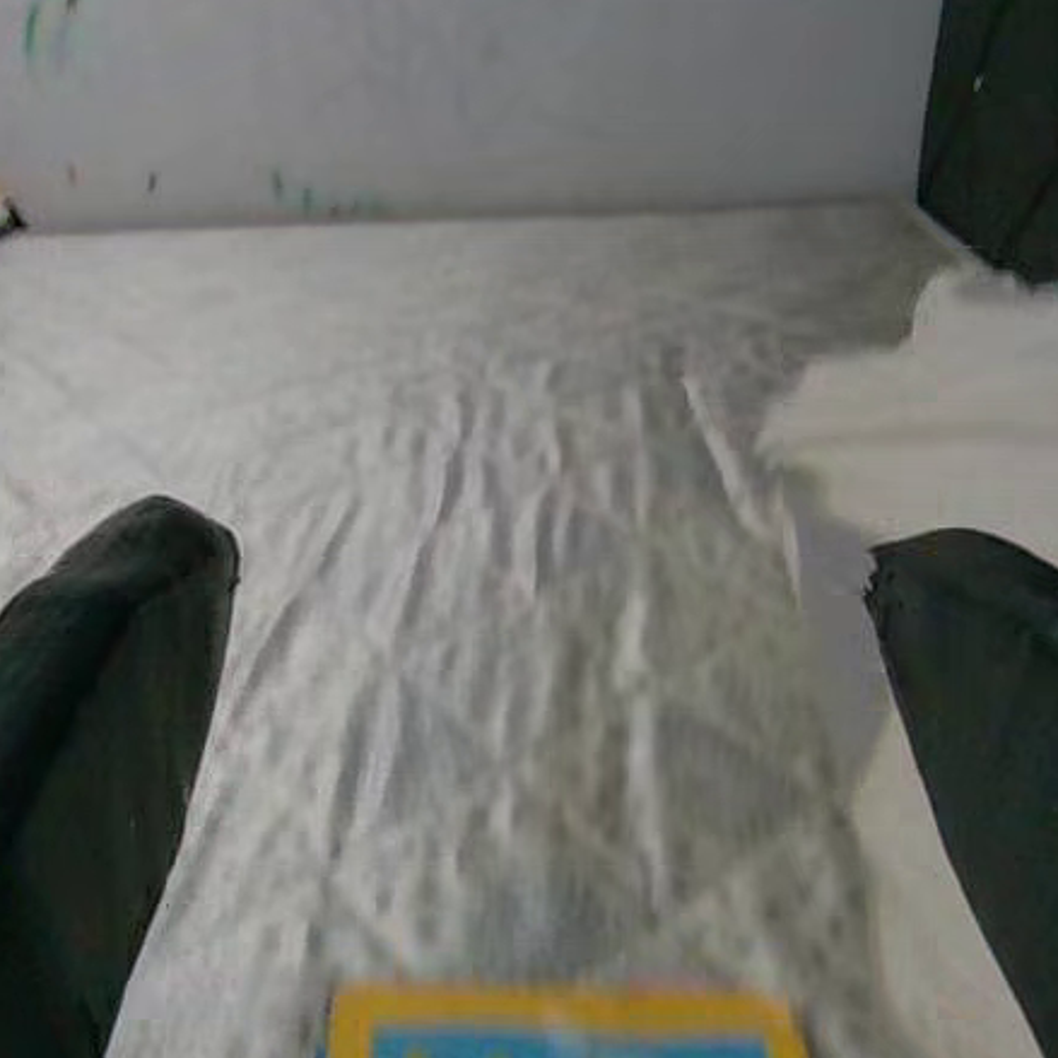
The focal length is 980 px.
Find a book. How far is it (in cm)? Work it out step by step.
Pixel: (557, 1044)
Opposite edges: (326, 1041), (803, 1041)
Size in pixels = 803 - 326 = 477 px
True size ≈ 16.4 cm
Depth = focal length × true size / size in pixels = 980 × 16.4 / 477 = 33.7 cm
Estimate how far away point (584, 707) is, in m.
0.48
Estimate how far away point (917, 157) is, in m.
1.20
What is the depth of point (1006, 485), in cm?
37.3
